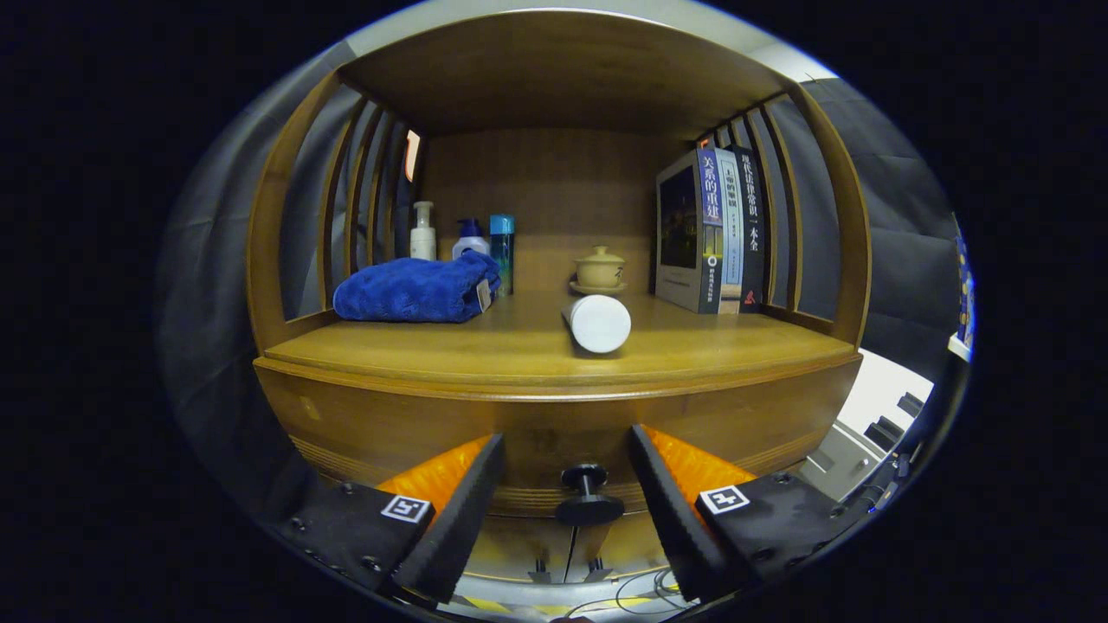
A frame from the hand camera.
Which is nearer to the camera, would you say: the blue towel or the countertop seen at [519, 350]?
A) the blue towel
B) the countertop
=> B)
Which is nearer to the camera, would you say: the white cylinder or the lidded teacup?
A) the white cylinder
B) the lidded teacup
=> A)
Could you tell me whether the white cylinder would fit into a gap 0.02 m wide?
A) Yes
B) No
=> B)
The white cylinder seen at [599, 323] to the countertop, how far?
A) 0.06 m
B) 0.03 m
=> A)
